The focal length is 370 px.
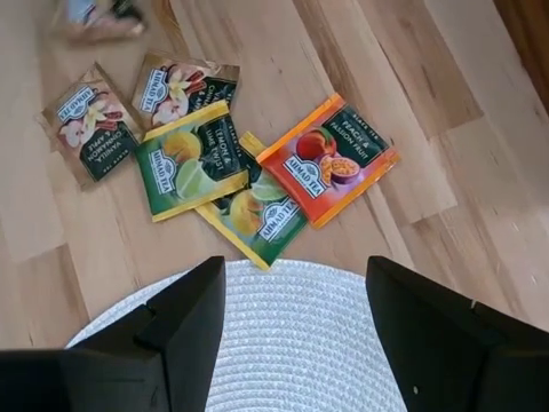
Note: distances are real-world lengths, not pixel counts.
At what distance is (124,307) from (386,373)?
0.583 ft

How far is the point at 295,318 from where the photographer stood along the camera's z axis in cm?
24.2

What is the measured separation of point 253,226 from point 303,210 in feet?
0.12

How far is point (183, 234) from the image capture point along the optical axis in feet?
0.85

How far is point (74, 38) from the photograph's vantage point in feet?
0.94

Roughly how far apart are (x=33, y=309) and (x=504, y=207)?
0.33 meters

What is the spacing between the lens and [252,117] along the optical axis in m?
0.27

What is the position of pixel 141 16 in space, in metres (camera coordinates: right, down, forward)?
(-0.105, -0.149, 0.287)

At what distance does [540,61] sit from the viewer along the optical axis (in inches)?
9.72

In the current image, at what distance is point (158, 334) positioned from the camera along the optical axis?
6.1cm

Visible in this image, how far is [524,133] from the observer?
0.25 m

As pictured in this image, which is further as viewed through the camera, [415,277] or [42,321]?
[42,321]

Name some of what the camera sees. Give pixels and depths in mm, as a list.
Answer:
- orange packet (329, 159): 253 mm
- green packet (190, 160): 258 mm
- yellow-green packet (255, 218): 251 mm

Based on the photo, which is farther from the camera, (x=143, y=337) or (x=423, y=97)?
(x=423, y=97)

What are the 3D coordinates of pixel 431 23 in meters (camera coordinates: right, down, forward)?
(0.115, -0.134, 0.271)

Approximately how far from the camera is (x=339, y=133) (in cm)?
25.8

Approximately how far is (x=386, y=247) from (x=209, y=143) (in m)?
0.14

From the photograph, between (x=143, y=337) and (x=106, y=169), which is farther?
(x=106, y=169)
